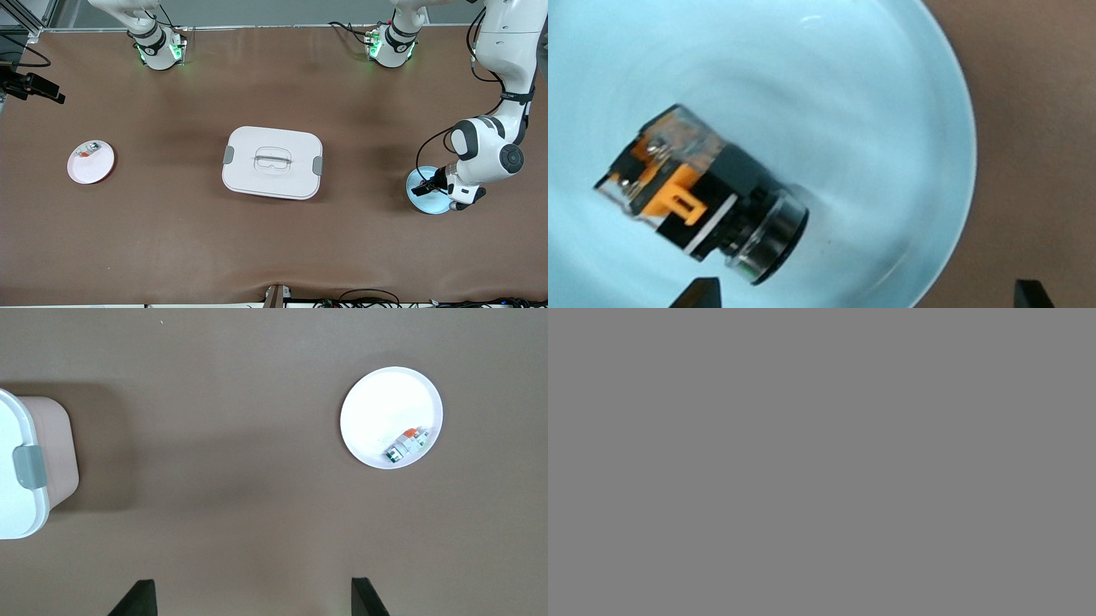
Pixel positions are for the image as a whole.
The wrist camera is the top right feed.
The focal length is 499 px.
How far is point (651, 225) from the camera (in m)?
0.171
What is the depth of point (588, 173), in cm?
19.6
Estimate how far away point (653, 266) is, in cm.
20.7
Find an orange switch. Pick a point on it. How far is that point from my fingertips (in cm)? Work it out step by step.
Where the fingertips would meet: at (867, 306), depth: about 16.4 cm
Orange switch: at (702, 195), depth: about 16.9 cm
Ahead = object depth - fingertip depth = 16.9 - 16.4 = 0.5 cm
Right of the fingertips: about -5.6 cm
Down from the fingertips: about -3.6 cm
Distance = sqrt(ahead^2 + right^2 + down^2) = sqrt(0.5^2 + (-5.6)^2 + (-3.6)^2) = 6.7 cm
